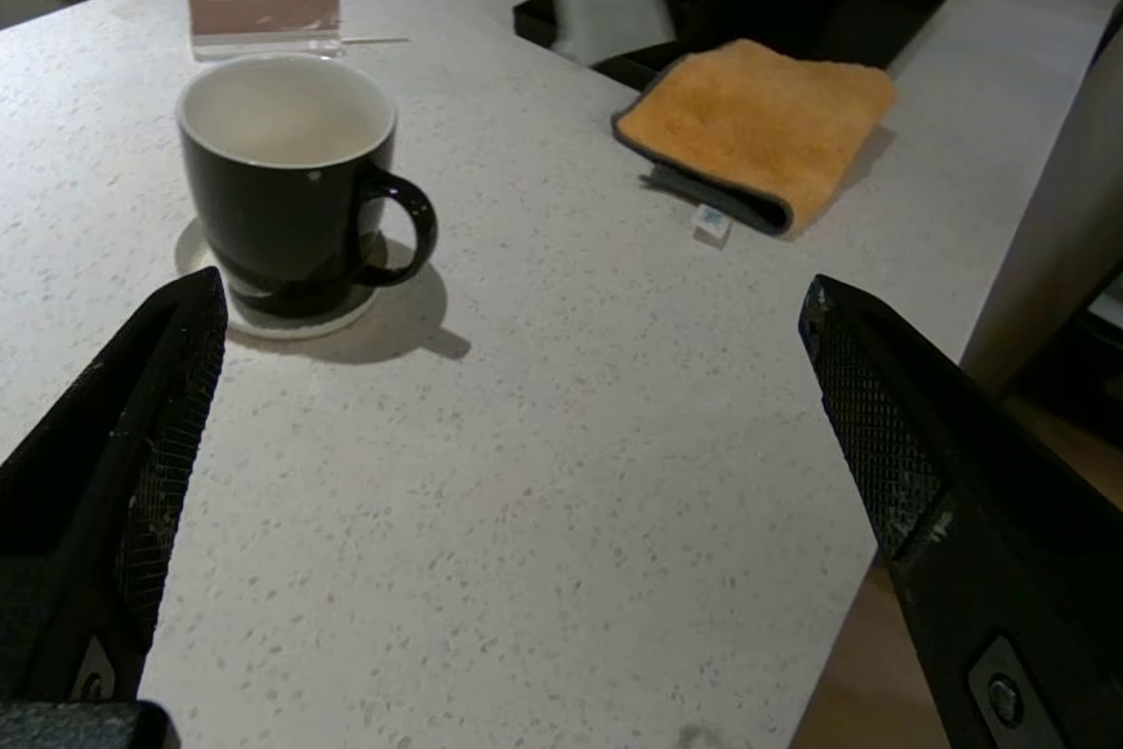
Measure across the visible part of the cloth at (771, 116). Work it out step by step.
Real size ≈ 13.0 cm
Edges: (675, 63), (855, 162)
Size in pixels = √((855 − 675)² + (162 − 63)²) = 205 px
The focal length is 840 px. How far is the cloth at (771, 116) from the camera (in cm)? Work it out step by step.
Distance = focal length × real size ÷ size in pixels = 840 × 13.0 ÷ 205 = 53.3 cm
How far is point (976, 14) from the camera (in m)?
0.742
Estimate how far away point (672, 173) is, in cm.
51.5
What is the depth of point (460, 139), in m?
0.518
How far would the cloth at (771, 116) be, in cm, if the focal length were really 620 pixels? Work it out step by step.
Distance = focal length × real size ÷ size in pixels = 620 × 13.0 ÷ 205 = 39.3 cm
